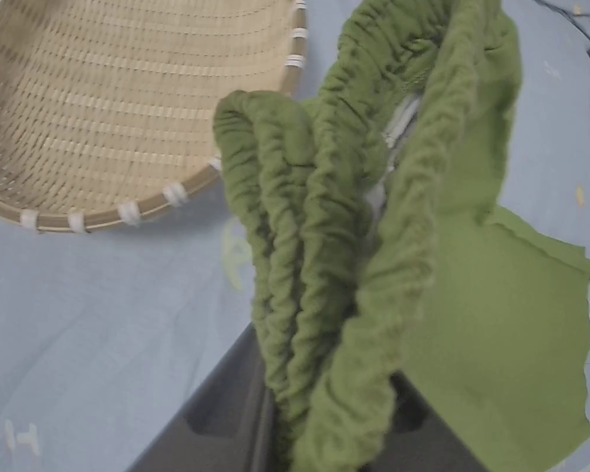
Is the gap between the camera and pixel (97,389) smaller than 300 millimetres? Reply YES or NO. YES.
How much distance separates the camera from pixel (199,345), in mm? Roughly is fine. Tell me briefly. 216 millimetres or so.
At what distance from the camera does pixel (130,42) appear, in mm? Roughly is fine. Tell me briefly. Roughly 218 millimetres from the viewpoint.
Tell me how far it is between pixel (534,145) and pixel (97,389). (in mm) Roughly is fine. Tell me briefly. About 548 millimetres apart.
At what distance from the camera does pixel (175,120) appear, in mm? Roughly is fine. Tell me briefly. Around 226 millimetres.
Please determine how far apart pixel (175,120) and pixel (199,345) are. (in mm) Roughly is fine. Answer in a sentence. I'd say 174 millimetres.
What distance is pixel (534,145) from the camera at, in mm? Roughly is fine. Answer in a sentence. It's roughly 340 millimetres from the lens.
